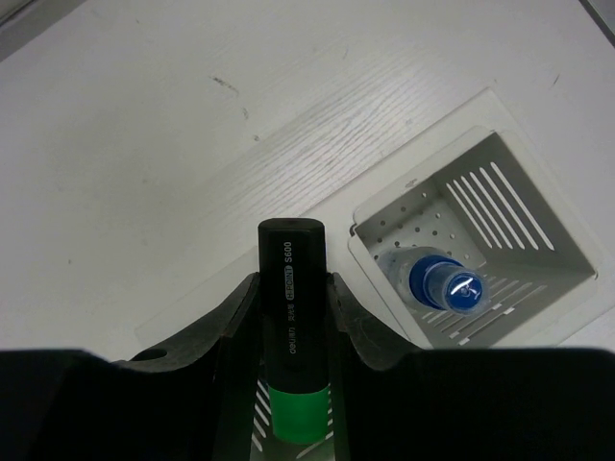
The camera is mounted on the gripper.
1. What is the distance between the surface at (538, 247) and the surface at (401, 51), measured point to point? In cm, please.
About 18.7 cm, straight-line.
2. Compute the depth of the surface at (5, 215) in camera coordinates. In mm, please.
The camera is 297 mm from the surface at (5, 215).
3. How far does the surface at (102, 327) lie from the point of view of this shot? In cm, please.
Depth: 29.3 cm.
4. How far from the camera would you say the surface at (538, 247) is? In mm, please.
Its depth is about 185 mm.
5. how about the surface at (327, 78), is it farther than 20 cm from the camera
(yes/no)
Yes.
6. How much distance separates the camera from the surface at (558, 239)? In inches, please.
About 6.5 in from the camera.
